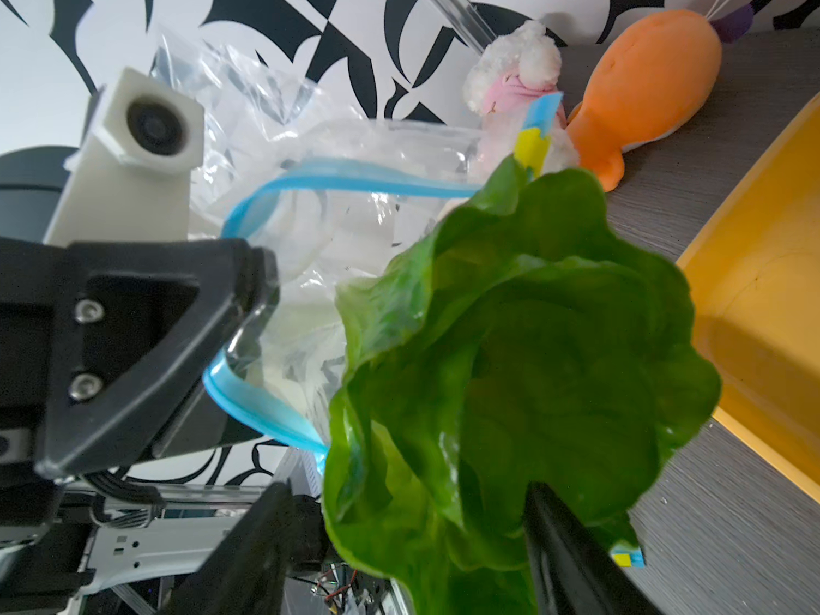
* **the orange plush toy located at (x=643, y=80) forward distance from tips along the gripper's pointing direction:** 319 mm
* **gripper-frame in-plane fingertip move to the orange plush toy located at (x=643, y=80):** 204 mm right; 99 mm up
